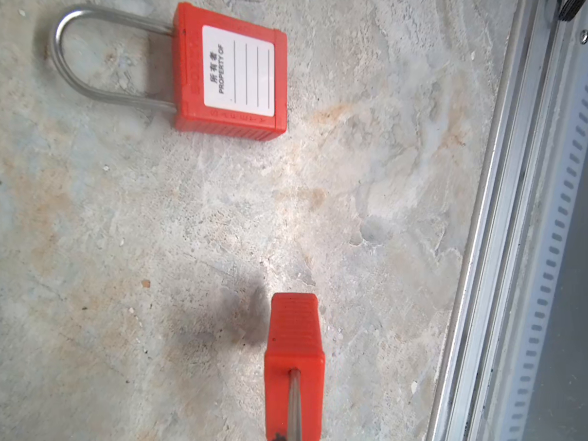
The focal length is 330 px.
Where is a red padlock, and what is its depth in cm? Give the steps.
Position in the image: (294, 361)
Endpoints: (263, 367), (325, 370)
Apparent span = sqrt((325 - 263)^2 + (370 - 367)^2) = 62 px
Actual span: about 2.0 cm
Distance = focal length * actual span / apparent span = 330 * 2.0 / 62 = 10.6 cm
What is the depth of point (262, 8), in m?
0.153
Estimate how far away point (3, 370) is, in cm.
12.4
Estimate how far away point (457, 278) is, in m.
0.245
